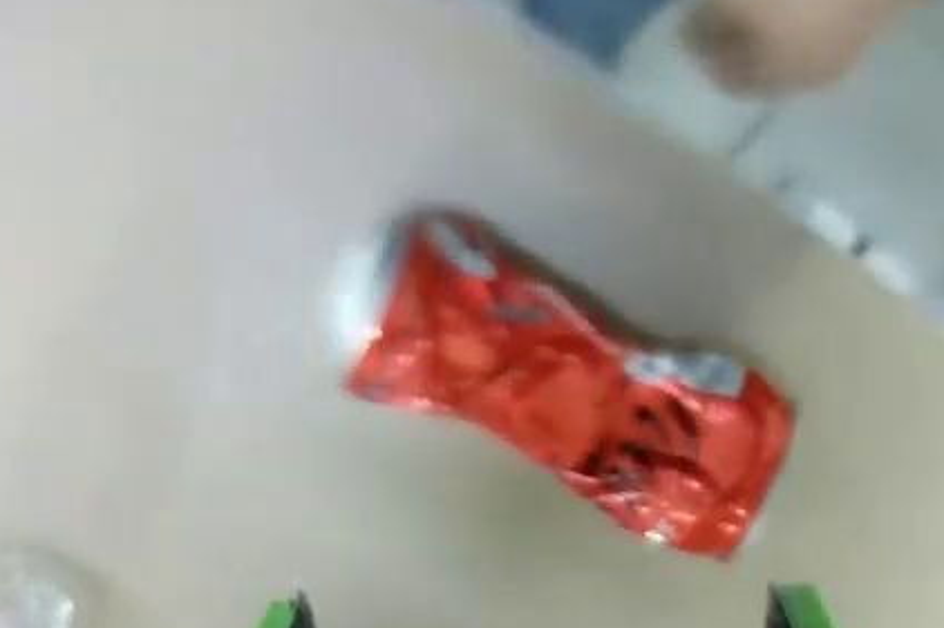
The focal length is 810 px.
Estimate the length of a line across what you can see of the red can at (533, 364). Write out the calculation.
True size ≈ 13.6 cm
Opposite edges: (352, 274), (772, 484)
Size in pixels = sqrt((772 - 352)^2 + (484 - 274)^2) = 470 px
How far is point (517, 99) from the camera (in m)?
0.232
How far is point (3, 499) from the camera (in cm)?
25.6
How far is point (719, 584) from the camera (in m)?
0.257
